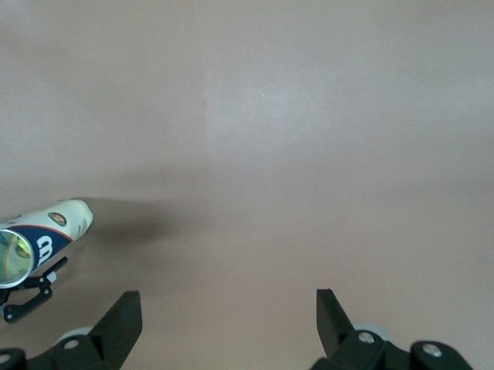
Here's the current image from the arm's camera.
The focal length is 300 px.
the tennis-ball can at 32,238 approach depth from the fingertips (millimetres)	206
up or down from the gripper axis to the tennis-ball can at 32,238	down
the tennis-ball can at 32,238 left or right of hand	left
